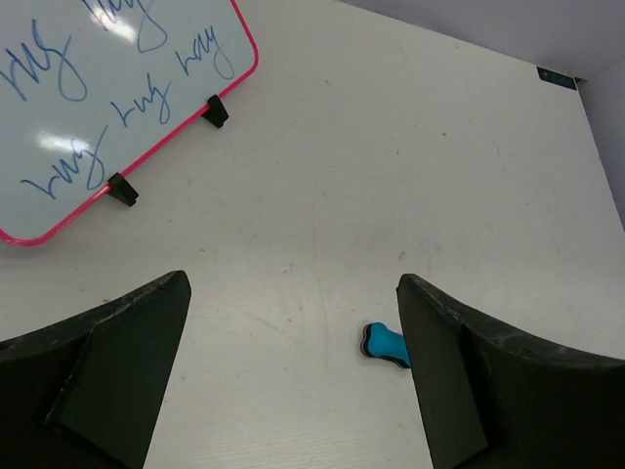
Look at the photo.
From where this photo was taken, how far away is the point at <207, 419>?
371mm.
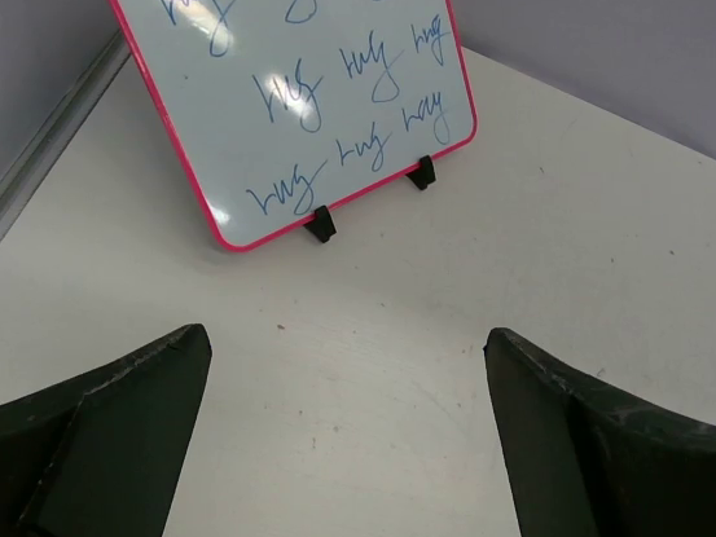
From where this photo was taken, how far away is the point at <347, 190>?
520mm.
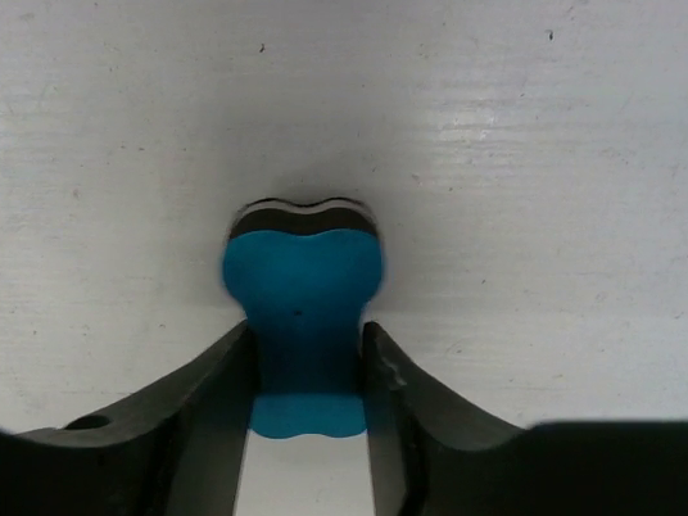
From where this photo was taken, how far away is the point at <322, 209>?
128mm.
